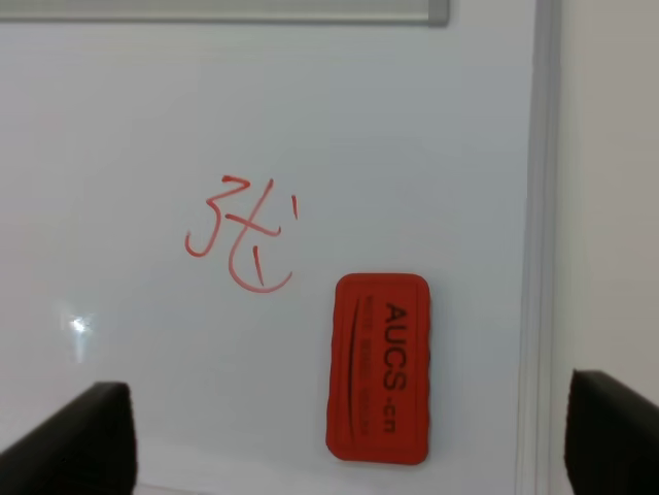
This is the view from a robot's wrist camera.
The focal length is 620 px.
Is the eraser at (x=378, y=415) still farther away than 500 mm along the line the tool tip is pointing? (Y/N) N.
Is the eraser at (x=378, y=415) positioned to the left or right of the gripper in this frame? Right.
